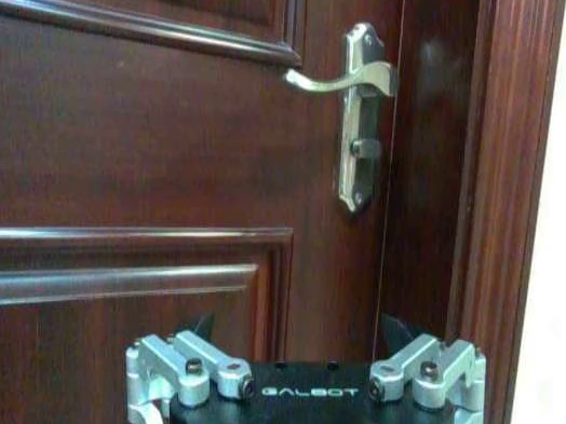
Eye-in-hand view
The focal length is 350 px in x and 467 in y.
**Seen from the camera, which is farther off, the spot at (444, 324) or the spot at (18, 15)? Reply in plain English.**
Of the spot at (444, 324) and the spot at (18, 15), the more distant from the viewpoint is the spot at (444, 324).

**Give the 3D distance separating the spot at (196, 300) and the spot at (444, 324). Roughly is fine. Reply in plain English.**
A straight line from the spot at (196, 300) to the spot at (444, 324) would be 9 inches long.

**how far the spot at (309, 55) from the spot at (51, 207)
Roughly is fine. Reply in plain English.**
Straight-line distance, the spot at (309, 55) to the spot at (51, 207): 10 inches.

**Which is the more faraway one, the spot at (196, 300) or the spot at (51, 207)? Reply in plain English.**
Of the spot at (196, 300) and the spot at (51, 207), the one with the larger depth is the spot at (196, 300).

**what is distance of the spot at (44, 207) to the camera
Roughly is fine. Reply in plain English.**
Judging by eye, the spot at (44, 207) is 11 inches from the camera.

**depth of the spot at (11, 13)
Roughly is fine. Reply in plain English.**
Along the camera's viewing axis, the spot at (11, 13) is 10 inches out.

